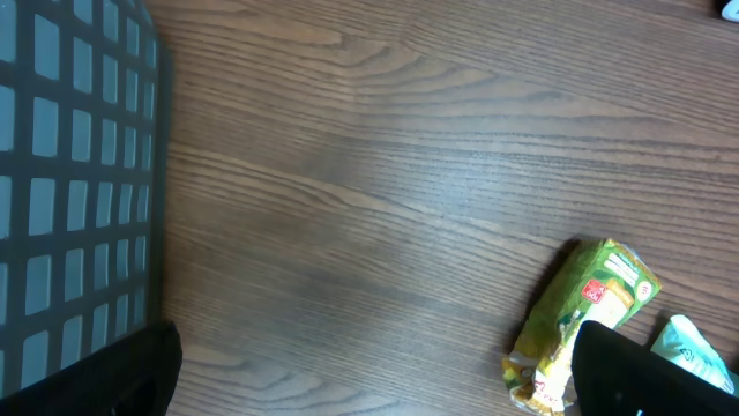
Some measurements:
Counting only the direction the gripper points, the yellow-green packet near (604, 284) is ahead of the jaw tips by 14cm.
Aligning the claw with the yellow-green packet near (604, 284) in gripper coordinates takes 16cm to the right and 9cm down.
